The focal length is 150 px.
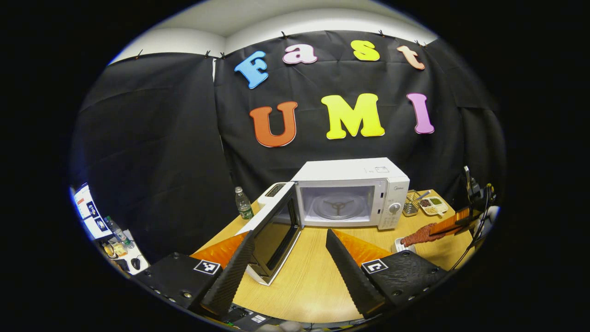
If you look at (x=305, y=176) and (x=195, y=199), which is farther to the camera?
(x=195, y=199)

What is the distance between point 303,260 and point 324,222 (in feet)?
0.650

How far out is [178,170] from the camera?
68.1cm

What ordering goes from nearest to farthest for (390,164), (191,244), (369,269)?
(369,269) < (390,164) < (191,244)

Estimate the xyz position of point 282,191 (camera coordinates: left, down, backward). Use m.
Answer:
(0.034, 0.078, -0.435)

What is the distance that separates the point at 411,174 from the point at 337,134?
563 mm

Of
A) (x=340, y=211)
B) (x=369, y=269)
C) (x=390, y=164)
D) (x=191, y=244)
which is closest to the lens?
(x=369, y=269)

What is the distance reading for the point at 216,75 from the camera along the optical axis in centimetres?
78.8

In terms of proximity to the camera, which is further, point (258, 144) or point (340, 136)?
point (258, 144)

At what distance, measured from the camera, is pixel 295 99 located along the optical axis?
2.549ft

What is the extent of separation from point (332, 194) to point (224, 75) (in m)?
1.160

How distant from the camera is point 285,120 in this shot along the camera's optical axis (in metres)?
0.816

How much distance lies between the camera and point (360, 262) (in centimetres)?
7.6

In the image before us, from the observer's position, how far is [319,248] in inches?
17.02

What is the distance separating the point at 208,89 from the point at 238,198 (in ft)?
2.857

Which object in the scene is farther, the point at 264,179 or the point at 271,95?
the point at 264,179

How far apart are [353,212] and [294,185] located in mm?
286

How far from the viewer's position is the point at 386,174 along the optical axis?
1.347 ft

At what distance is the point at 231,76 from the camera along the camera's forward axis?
78.5 cm

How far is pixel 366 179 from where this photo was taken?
41.6cm

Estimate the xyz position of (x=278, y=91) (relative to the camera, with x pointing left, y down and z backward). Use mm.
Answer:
(94, -528, -780)

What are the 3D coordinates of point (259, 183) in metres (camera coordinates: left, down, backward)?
(0.231, 0.115, -0.968)

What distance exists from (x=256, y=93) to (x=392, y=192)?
0.929m
